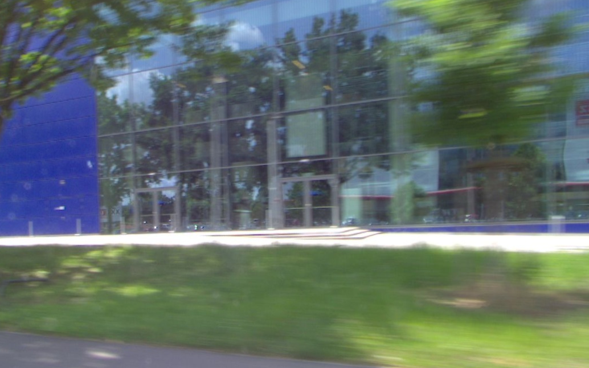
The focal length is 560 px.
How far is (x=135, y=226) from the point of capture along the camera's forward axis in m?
28.5

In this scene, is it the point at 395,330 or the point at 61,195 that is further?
the point at 61,195

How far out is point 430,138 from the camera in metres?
8.48

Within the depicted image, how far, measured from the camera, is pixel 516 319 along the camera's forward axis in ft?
21.4

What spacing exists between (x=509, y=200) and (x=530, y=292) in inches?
640

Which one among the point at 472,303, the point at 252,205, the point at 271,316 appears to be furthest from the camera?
the point at 252,205

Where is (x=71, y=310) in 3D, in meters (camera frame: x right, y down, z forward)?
(-3.13, 1.70, 7.39)

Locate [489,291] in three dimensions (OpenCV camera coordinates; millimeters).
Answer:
(2474, 1368, 7693)

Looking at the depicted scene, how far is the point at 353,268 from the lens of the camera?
10.9 metres

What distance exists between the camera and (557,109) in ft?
24.8

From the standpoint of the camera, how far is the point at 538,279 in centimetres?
812

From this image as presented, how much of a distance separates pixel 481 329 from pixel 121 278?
7.46 metres

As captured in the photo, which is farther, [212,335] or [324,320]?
[324,320]

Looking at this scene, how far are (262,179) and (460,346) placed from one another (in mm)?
40164

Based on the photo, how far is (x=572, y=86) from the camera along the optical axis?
304 inches

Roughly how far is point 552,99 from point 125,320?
6023 mm

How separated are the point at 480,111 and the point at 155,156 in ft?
126

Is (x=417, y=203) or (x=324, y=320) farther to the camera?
(x=417, y=203)

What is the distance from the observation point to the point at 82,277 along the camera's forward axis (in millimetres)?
11987

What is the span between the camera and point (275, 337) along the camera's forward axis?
6219 mm

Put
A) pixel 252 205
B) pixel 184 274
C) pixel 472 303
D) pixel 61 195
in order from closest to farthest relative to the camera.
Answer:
pixel 472 303 → pixel 184 274 → pixel 61 195 → pixel 252 205

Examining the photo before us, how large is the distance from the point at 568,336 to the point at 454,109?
10.3 ft

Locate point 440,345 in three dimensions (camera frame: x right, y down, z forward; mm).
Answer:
(1412, 1541, 5723)
